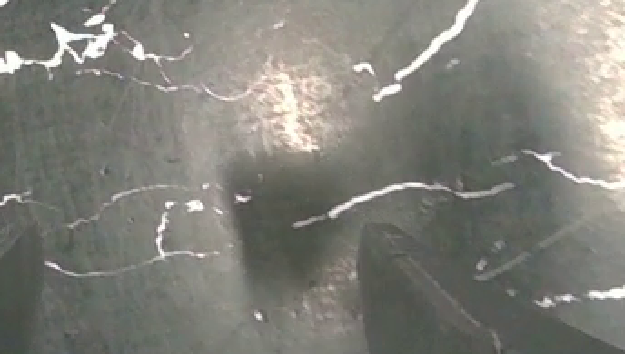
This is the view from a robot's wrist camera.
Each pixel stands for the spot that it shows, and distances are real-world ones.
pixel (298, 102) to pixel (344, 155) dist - 1.8 centimeters
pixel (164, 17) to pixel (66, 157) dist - 5.0 centimeters
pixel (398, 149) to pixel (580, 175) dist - 4.1 centimeters
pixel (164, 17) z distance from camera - 20.8 centimeters
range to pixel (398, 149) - 19.8 centimeters
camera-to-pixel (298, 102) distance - 20.2 centimeters
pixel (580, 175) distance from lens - 19.0 centimeters
